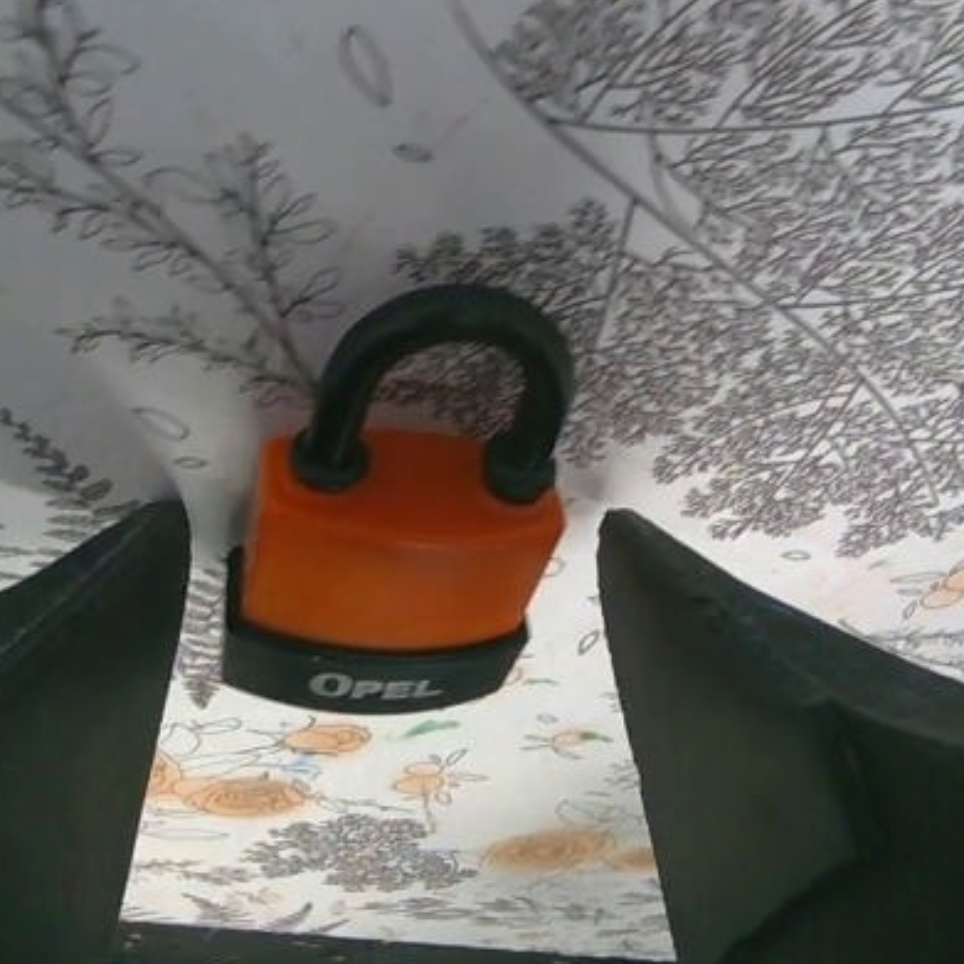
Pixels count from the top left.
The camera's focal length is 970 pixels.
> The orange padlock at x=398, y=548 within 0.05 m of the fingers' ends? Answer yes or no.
yes
